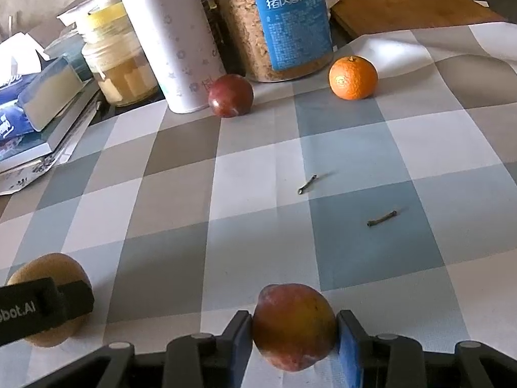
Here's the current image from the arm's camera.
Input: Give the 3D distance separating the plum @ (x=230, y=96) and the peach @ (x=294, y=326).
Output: My estimate is 21.9 cm.
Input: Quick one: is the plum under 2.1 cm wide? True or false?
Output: false
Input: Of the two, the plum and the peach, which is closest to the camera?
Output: The peach is the nearer one.
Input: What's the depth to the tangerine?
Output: 27.2 cm or so.
